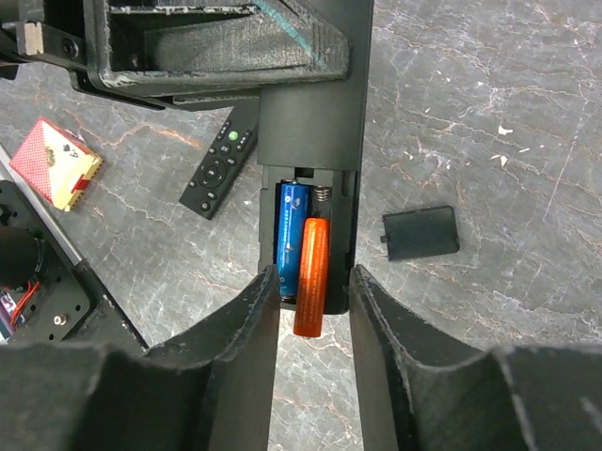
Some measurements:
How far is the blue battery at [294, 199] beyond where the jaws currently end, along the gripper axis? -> 0.7 inches
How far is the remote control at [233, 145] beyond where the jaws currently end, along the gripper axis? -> 8.5 inches
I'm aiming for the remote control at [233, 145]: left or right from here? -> Left
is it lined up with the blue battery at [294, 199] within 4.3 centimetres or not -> Yes
